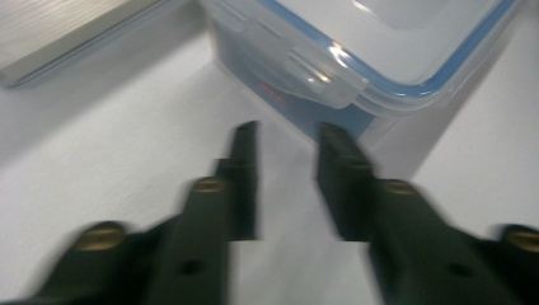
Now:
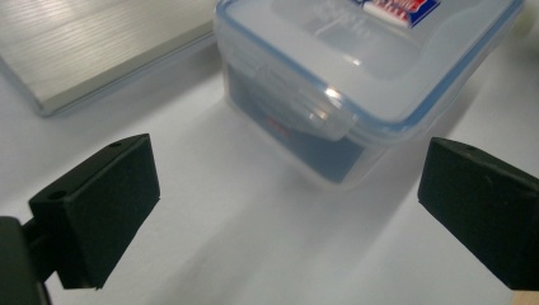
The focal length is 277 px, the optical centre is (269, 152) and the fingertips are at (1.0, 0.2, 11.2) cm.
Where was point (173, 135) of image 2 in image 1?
[156, 104]
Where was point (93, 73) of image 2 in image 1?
[59, 33]
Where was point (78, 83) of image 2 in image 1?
[42, 46]
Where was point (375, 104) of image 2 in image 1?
[390, 64]
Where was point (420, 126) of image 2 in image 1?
[445, 89]
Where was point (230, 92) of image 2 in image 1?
[219, 52]
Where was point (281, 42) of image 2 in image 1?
out of view
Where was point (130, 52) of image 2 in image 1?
[100, 8]
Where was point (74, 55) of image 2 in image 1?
[34, 12]
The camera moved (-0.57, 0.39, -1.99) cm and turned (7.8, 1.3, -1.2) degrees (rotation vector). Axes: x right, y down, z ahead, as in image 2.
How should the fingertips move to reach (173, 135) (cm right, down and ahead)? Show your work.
In image 1: (156, 104)
Lens distortion: small
With the camera's turn undone = (156, 104) rotated by (-7.8, -1.3, 1.2) degrees = (151, 140)
Disparity in x = 151 - 173 = -22 px
Pixels from centre = 151 - 269 = -118 px
Depth = (focal length * move right - pixels from centre * move ahead) / disparity = (277 * (-0.57) - (-118) * (-1.99)) / (-22) = (-157.89 - 234.82) / (-22) = -392.71 / (-22) = 17.9 cm
Right of the camera = (x - centre x) * depth / focal length = (173 - 269) * 17.9 / 277 = -6.2 cm
Down from the camera = (y - centre y) * depth / focal length = (135 - 152) * 17.9 / 277 = -1.1 cm
Offset = (right, down, depth) - fingertips = (-6.2, -1.1, 17.9) - (1.0, 0.2, 11.2) = (-7.2, -1.3, 6.7) cm
Between the fingers? no
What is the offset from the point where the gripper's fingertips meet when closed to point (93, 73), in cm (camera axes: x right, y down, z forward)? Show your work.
In image 1: (59, 33)
Lens distortion: small
With the camera's turn undone = (59, 33) rotated by (-7.8, -1.3, 1.2) degrees = (62, 70)
Disparity in x = 62 - 93 = -31 px
Pixels from centre = 62 - 269 = -207 px
Depth = (focal length * move right - pixels from centre * move ahead) / disparity = (277 * (-0.57) - (-207) * (-1.99)) / (-31) = (-157.89 - 411.93) / (-31) = -569.82 / (-31) = 18.4 cm
Right of the camera ≈ -11.8 cm
Down from the camera ≈ -5.4 cm
Offset = (right, down, depth) - fingertips = (-11.8, -5.4, 18.4) - (1.0, 0.2, 11.2) = (-12.8, -5.6, 7.2) cm
Between the fingers? no
